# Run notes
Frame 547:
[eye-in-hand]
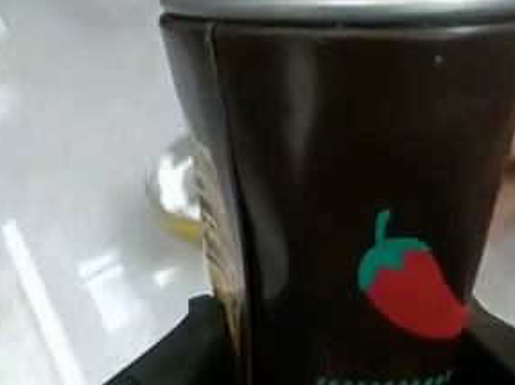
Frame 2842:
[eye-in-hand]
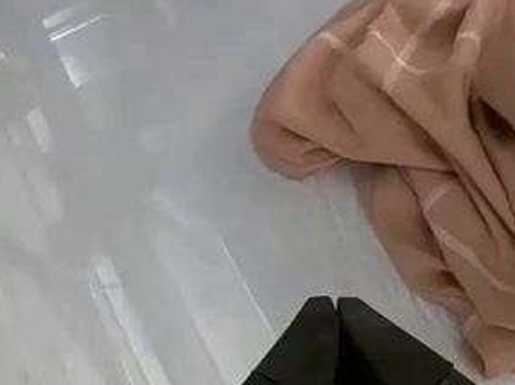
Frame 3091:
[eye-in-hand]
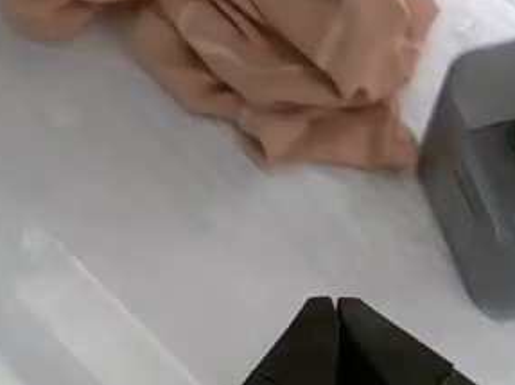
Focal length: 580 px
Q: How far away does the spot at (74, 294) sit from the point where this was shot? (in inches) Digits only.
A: 12.6
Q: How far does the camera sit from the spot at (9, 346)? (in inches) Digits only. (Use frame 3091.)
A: 12.1
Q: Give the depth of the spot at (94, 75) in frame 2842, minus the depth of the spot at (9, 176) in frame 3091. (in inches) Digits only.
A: 3.0
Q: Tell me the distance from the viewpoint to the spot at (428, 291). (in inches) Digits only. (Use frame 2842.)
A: 12.8
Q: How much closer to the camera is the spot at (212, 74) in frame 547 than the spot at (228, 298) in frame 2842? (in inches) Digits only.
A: 11.1
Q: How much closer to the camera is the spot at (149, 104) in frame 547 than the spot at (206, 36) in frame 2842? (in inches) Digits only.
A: 6.2
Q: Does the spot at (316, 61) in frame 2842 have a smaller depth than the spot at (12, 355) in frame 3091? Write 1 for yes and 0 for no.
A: 0
